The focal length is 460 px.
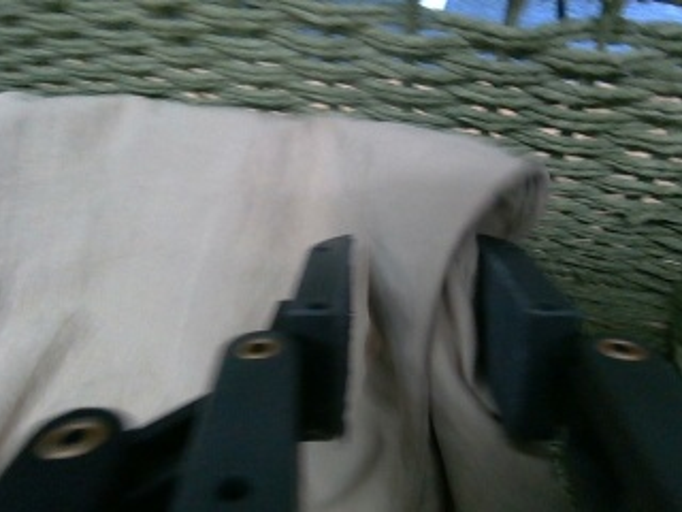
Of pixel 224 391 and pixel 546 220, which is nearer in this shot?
pixel 224 391

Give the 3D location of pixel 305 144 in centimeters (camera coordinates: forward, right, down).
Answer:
(16.1, -1.2, -3.9)

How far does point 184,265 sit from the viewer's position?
16.3cm

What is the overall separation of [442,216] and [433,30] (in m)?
0.057

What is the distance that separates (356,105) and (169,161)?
73 mm

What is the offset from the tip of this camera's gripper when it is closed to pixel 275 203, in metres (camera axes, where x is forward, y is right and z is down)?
(0.045, -0.037, -0.024)

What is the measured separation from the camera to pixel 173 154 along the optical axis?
0.573 feet

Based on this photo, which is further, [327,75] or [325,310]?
[327,75]

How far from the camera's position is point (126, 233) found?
6.62 inches

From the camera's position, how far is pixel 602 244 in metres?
0.162

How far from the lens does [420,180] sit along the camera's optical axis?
111 millimetres

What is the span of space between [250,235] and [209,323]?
0.033 m

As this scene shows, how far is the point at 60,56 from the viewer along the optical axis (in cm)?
19.1

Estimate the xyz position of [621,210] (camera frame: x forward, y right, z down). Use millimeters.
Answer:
(146, 92, -15)

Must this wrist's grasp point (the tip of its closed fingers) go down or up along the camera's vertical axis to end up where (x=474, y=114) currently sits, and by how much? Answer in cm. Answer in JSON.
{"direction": "up", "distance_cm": 5.0}

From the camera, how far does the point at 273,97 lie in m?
0.165

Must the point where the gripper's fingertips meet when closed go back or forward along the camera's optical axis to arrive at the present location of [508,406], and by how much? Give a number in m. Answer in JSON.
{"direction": "back", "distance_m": 0.033}

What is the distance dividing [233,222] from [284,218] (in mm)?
20

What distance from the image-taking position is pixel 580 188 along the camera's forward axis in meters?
0.146

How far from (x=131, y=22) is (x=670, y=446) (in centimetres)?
18.6

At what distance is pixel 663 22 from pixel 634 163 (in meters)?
0.041

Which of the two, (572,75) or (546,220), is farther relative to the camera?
(546,220)

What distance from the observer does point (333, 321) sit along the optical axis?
0.076m

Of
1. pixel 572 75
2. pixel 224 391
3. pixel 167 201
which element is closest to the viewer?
pixel 224 391

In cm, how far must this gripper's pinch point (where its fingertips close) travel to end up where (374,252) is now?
1.2

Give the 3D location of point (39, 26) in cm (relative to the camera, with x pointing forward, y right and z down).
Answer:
(18.1, -11.4, -8.7)

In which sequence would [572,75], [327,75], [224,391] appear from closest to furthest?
[224,391] < [572,75] < [327,75]
